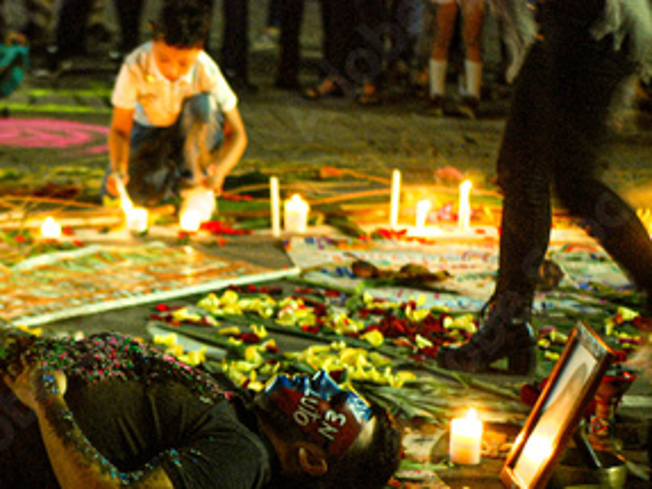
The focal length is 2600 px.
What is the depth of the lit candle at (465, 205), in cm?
1551.6
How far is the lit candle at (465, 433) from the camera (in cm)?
860.2
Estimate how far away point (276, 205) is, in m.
15.172
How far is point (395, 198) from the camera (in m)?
15.531
